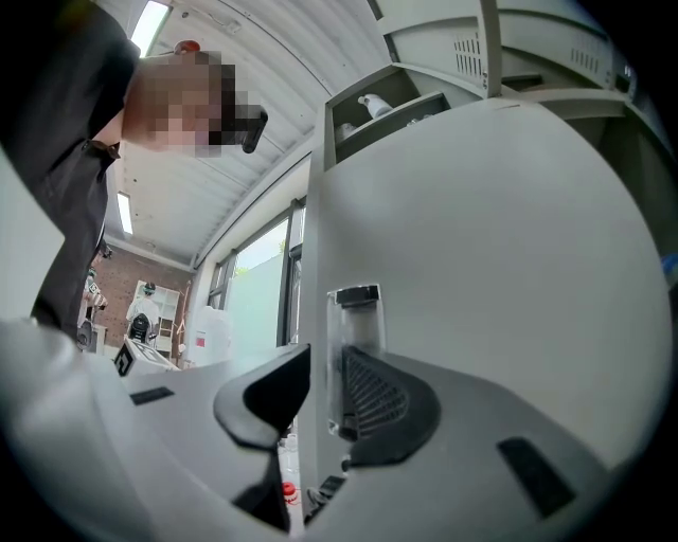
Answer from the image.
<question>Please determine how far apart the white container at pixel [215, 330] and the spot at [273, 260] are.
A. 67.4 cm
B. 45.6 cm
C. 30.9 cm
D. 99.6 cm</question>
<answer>D.</answer>
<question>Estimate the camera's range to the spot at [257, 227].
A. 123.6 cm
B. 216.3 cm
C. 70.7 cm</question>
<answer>B.</answer>
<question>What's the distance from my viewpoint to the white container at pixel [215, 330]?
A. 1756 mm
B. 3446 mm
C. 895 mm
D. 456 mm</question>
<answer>C.</answer>
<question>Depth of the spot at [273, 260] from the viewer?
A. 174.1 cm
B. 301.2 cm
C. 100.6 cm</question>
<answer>A.</answer>
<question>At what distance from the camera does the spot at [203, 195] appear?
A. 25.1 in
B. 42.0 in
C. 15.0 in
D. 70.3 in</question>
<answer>D.</answer>
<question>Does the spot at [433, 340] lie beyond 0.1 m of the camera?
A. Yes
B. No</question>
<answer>B.</answer>
